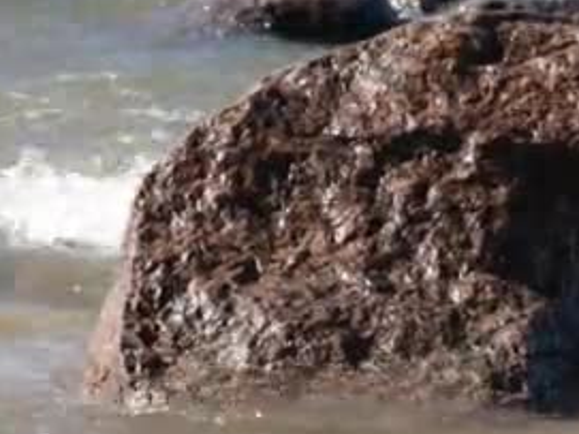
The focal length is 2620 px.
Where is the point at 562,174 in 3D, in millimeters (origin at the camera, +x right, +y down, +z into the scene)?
(542, -85, 5175)

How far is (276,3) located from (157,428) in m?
8.26

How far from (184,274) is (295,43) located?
301 inches

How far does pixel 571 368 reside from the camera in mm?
5032

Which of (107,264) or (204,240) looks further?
(107,264)

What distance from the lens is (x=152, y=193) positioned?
5.23m

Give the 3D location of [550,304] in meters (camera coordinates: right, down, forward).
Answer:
(0.50, 0.17, 5.02)

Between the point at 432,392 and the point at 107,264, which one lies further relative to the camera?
the point at 107,264

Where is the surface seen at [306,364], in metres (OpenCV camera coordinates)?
(0.03, 0.28, 4.90)

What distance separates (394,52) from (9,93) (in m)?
5.65

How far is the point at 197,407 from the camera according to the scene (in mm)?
4872

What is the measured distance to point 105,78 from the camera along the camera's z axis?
11362 millimetres

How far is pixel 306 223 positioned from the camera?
5.17 meters

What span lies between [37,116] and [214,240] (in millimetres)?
5219

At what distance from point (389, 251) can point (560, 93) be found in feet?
1.69

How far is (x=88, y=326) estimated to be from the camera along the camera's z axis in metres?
6.24

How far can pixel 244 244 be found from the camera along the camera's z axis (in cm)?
515

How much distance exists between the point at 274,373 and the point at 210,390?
12 centimetres

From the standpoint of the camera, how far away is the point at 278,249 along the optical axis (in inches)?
202

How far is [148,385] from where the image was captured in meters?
4.96
